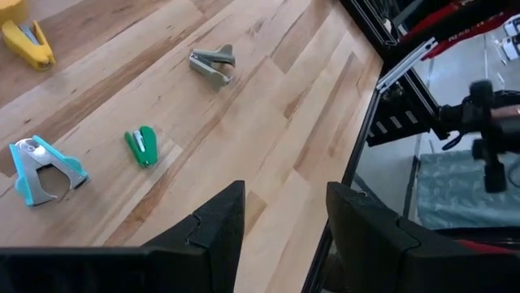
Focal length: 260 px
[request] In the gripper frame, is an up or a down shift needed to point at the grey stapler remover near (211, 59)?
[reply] You'd move up.
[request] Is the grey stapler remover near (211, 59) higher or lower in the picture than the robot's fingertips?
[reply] In the picture, the grey stapler remover near (211, 59) appears higher than the robot's fingertips.
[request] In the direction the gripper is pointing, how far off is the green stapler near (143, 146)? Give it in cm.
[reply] Roughly 14.8 centimeters.
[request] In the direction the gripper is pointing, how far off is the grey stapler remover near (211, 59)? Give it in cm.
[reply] Roughly 25.2 centimeters.
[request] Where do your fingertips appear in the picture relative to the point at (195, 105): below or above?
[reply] In the picture, the fingertips are below the point at (195, 105).
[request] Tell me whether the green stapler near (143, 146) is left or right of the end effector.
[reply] That's left.
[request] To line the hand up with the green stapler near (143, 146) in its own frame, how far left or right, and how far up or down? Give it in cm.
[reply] You'd move 12.8 centimeters left and 3.1 centimeters down.
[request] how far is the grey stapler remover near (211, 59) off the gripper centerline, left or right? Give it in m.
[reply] 0.074 meters left.
